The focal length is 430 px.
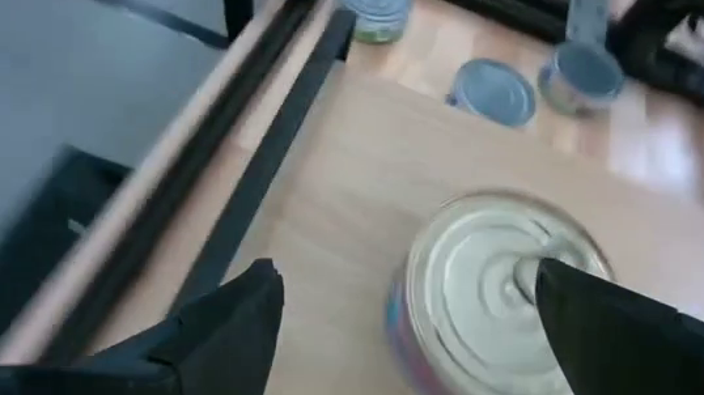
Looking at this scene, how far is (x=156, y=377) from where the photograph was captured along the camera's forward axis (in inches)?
2.18

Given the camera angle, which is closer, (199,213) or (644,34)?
(199,213)

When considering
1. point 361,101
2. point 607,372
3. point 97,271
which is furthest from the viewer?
point 361,101

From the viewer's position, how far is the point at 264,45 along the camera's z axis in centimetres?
40.1

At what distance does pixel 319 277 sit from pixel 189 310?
0.812ft

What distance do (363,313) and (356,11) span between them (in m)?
0.294

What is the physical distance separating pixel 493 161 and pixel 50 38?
152.5cm

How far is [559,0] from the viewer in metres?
0.507

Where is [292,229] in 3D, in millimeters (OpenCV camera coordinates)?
(-47, 26, 343)

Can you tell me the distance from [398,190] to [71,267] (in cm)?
25.1

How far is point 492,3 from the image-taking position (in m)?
0.496

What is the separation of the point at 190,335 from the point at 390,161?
32.9cm

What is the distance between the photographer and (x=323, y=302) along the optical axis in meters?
0.316

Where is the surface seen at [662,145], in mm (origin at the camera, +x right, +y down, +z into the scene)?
(361, -60, 473)

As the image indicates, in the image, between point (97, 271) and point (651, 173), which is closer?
point (97, 271)

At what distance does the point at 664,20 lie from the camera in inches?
17.76

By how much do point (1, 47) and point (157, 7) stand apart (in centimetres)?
46.8

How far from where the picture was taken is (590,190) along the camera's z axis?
40.5 centimetres

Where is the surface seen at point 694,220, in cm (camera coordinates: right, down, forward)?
(34.9, 2.3, 41.2)

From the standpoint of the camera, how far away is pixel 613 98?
1.484ft

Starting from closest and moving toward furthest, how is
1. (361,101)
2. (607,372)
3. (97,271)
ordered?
(607,372)
(97,271)
(361,101)

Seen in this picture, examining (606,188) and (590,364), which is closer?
(590,364)

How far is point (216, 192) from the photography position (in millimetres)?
338
